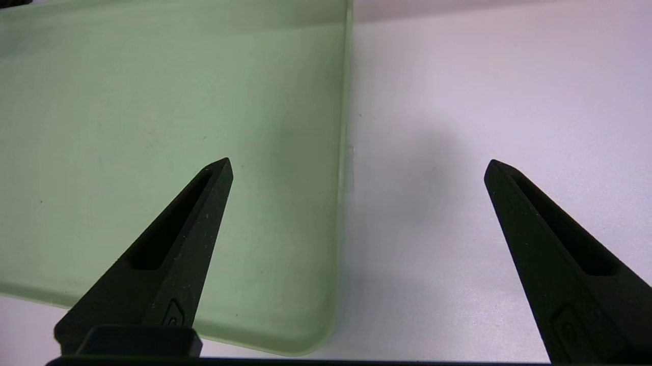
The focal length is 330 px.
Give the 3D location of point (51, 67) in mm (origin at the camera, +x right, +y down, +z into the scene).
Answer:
(-264, -114, 313)

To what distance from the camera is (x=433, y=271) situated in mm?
208

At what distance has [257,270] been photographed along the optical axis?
239mm

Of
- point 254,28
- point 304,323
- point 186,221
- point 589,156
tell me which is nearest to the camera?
point 186,221

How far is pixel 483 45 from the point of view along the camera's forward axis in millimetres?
210

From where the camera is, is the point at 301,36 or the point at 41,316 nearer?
the point at 301,36

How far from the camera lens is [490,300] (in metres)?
0.198

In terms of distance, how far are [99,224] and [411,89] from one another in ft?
0.903

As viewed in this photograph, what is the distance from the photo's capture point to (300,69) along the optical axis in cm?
24.1

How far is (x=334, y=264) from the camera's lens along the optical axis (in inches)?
8.82

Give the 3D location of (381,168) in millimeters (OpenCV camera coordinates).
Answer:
(35, -13, 221)

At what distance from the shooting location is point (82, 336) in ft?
0.204

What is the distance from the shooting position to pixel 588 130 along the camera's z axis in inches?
7.49

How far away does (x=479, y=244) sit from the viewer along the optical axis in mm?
202

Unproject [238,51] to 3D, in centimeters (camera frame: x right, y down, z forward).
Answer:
(-7.0, -10.5, 25.6)

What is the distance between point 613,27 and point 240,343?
1.020 ft

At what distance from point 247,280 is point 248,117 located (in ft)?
0.395

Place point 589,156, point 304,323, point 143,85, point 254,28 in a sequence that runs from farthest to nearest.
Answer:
point 143,85 > point 254,28 > point 304,323 > point 589,156

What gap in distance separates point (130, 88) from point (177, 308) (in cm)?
26.8

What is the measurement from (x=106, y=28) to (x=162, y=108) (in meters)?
0.106

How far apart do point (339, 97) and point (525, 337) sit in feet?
0.619

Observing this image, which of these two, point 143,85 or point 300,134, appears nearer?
point 300,134
